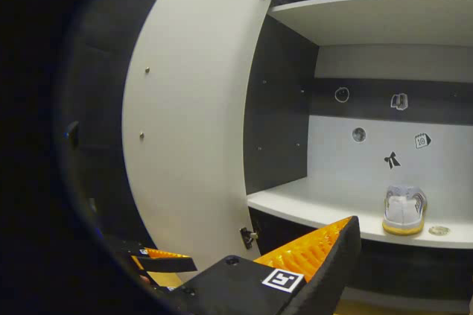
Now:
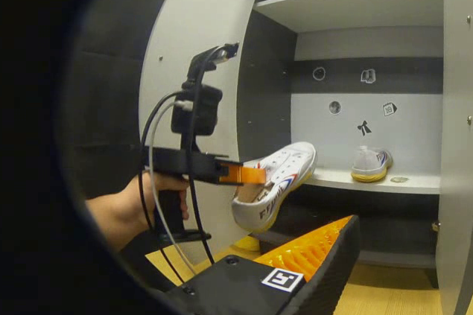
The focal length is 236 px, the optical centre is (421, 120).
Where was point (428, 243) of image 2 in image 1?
[463, 290]
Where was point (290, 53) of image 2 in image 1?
[310, 68]
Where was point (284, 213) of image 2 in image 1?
hidden
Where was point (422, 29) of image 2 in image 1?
[465, 50]
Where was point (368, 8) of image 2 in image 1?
[405, 21]
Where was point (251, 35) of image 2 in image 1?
[264, 44]
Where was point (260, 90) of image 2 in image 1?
[272, 108]
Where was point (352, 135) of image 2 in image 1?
[378, 168]
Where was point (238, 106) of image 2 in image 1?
[246, 124]
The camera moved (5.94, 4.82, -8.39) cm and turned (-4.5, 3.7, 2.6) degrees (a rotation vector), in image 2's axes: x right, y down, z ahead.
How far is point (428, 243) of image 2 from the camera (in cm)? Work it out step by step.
In image 1: (463, 290)
Lens distortion: too large to triangulate
Estimated depth ≈ 48.1 cm
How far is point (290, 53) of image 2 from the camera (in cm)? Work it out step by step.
In image 1: (310, 68)
Lens distortion: too large to triangulate
Estimated depth ≈ 64.6 cm
